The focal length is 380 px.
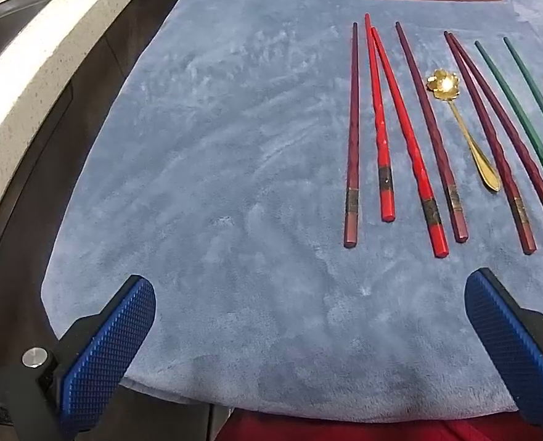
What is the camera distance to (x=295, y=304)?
8.62 inches

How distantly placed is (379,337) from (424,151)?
0.447 feet

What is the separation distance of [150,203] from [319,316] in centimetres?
14.7

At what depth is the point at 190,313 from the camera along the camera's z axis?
0.747 ft

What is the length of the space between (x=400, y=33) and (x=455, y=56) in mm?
60

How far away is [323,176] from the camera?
0.846 feet

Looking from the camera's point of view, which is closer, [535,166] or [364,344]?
[364,344]

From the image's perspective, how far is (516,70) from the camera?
0.912 ft

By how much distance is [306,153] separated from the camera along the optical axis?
26.9cm

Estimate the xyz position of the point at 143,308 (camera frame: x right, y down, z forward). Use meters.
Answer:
(-0.039, 0.028, 0.110)

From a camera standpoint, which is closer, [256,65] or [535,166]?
[535,166]

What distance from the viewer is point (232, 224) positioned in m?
0.252

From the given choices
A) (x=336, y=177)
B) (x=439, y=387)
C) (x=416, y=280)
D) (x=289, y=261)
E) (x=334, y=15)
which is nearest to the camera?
(x=439, y=387)

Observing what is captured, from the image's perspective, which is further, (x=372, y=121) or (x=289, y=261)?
(x=372, y=121)

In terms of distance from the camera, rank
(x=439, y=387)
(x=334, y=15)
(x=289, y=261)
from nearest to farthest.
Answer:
1. (x=439, y=387)
2. (x=289, y=261)
3. (x=334, y=15)

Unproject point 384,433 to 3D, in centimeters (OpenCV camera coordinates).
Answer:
(6.1, 12.7, 19.0)

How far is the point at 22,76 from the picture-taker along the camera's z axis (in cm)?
28.5

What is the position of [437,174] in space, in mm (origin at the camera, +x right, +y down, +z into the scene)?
(114, -30, 242)

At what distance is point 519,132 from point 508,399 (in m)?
0.200

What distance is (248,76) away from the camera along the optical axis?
12.80 inches

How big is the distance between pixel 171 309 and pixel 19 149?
200 millimetres

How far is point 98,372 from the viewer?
0.081m

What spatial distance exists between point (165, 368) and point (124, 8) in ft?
1.460
